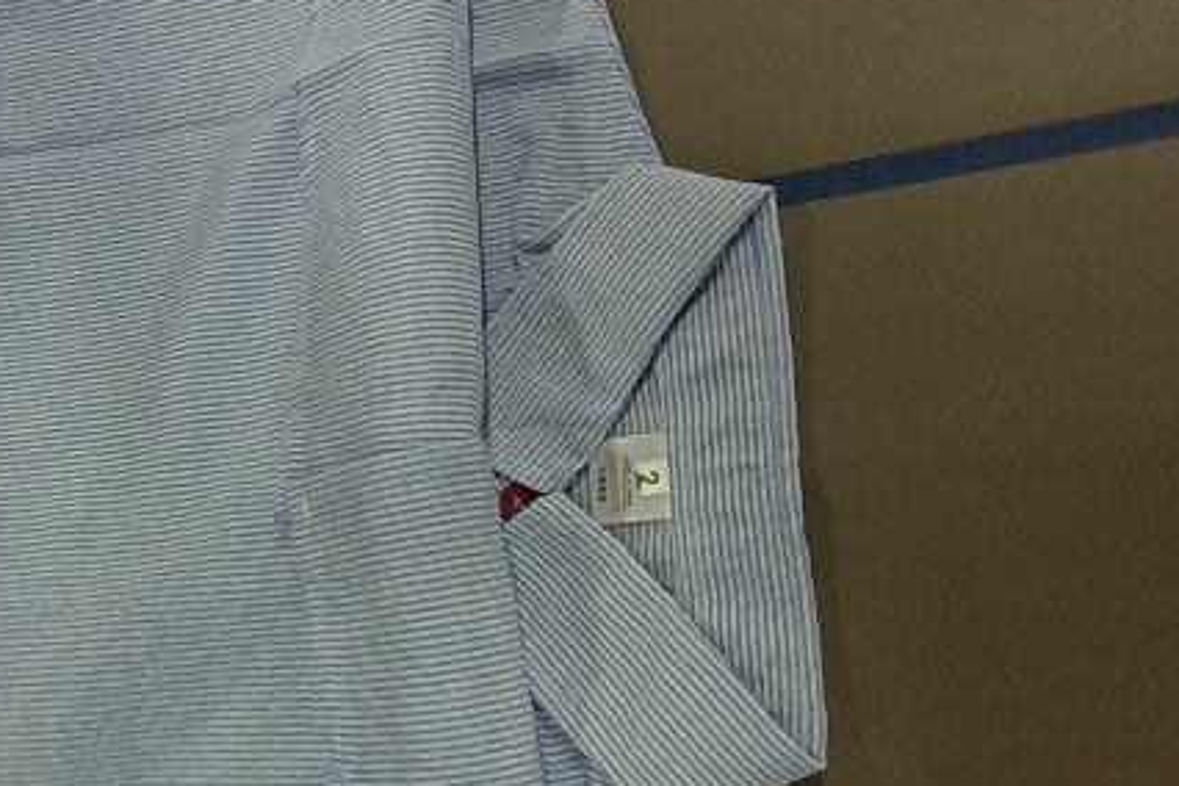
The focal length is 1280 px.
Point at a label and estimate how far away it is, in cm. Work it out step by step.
Position in the image: (632, 466)
Opposite edges: (631, 438), (631, 521)
Size in pixels = 521 - 438 = 83 px
Physical size ≈ 2.4 cm
Distance from the camera = focal length × physical size / size in pixels = 1280 × 2.4 / 83 = 37.0 cm
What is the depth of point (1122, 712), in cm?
31.3
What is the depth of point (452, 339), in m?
0.39
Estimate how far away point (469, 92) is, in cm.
40.7
